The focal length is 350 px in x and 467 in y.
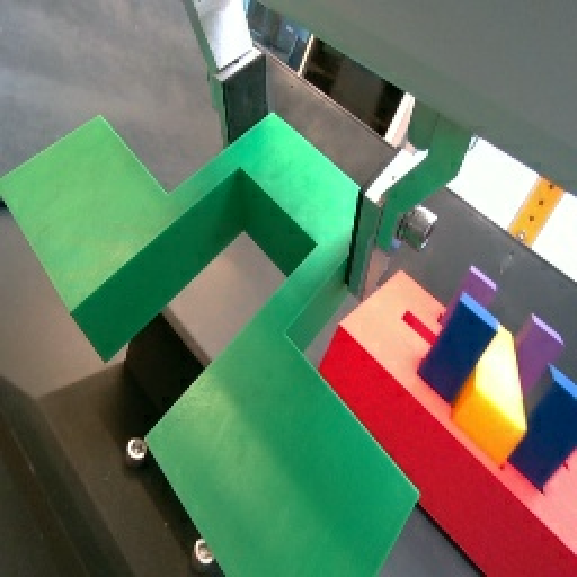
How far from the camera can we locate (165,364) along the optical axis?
0.19 meters

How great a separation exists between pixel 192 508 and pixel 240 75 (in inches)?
4.66

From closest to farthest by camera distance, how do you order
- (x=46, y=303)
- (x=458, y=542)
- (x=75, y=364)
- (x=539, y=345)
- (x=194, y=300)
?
1. (x=75, y=364)
2. (x=46, y=303)
3. (x=458, y=542)
4. (x=194, y=300)
5. (x=539, y=345)

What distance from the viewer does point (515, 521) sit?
0.750 ft

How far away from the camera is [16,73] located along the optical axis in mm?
278

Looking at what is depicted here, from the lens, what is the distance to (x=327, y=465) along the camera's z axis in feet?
0.31

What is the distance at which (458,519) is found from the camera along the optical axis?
246 mm

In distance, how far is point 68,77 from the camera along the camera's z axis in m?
0.31

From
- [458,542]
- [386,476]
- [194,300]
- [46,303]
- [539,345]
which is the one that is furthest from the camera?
[539,345]

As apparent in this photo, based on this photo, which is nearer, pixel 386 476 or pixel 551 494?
pixel 386 476

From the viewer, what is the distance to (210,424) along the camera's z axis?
9.7cm

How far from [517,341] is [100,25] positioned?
493mm

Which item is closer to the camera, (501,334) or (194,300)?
(194,300)

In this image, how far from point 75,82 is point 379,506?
36.0 centimetres

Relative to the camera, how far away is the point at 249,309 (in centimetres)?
33.3

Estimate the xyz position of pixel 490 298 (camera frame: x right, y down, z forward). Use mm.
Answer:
(220, 8, 369)

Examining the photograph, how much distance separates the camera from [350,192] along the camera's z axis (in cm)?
13.8

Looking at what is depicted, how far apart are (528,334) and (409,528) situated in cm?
21.5

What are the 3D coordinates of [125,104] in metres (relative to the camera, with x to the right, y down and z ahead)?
(-0.161, -0.141, 0.358)

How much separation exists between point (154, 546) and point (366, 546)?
0.11 metres

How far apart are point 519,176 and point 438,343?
0.73 meters

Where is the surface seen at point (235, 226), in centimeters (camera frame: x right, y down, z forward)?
(-2.1, -2.1, 15.7)

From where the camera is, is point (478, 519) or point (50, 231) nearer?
point (50, 231)
